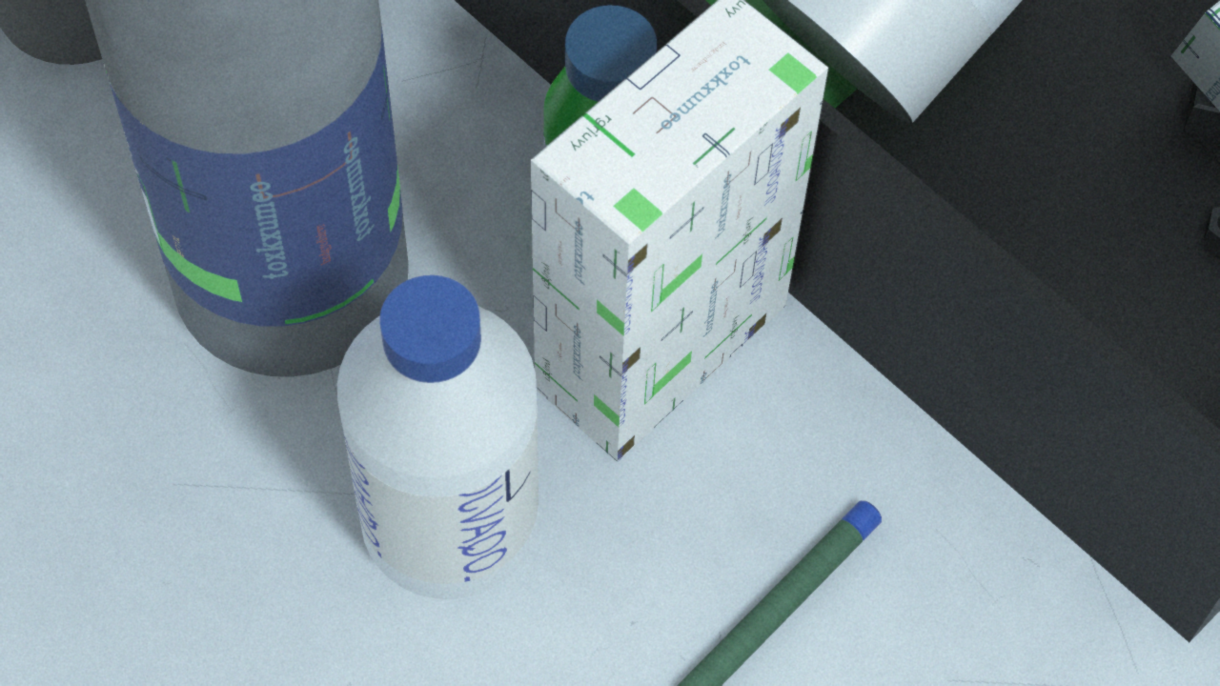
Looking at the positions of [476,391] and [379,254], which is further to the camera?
[379,254]

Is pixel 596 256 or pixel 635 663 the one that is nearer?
pixel 596 256

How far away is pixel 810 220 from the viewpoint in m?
0.848

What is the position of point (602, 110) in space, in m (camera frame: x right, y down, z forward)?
(-0.002, -0.072, 0.746)

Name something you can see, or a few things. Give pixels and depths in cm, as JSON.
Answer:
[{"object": "bottle", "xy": [441, 440], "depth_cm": 74.3}]

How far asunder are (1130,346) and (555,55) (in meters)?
0.242

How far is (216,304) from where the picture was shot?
839mm

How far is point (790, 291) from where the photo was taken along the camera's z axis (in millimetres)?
899

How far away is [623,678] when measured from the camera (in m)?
0.831

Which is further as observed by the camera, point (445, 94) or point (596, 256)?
point (445, 94)

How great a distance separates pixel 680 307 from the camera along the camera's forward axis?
803 mm

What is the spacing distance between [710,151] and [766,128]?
22mm

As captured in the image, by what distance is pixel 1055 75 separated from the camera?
3.097ft

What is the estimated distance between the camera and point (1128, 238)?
0.911 meters

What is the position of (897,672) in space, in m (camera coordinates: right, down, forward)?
(0.099, 0.114, 0.834)

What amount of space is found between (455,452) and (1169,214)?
32.2 centimetres

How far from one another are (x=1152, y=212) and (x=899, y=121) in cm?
10.2

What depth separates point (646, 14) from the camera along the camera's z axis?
839 mm
